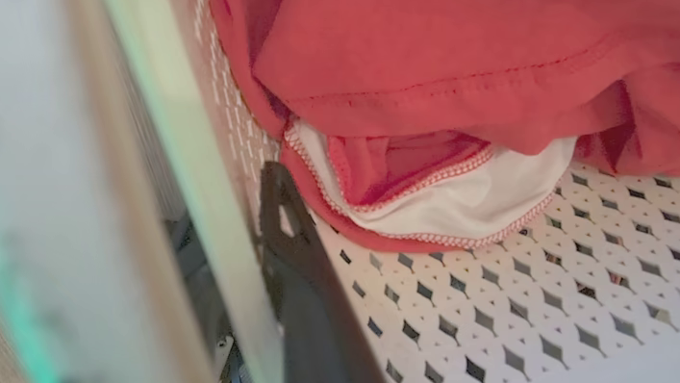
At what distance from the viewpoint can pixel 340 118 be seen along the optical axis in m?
0.14

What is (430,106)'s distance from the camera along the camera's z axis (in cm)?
13.7

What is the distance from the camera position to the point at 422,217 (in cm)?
16.8

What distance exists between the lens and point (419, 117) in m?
0.14

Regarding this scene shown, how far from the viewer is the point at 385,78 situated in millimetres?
130

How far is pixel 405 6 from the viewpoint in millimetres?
118

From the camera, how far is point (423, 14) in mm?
120
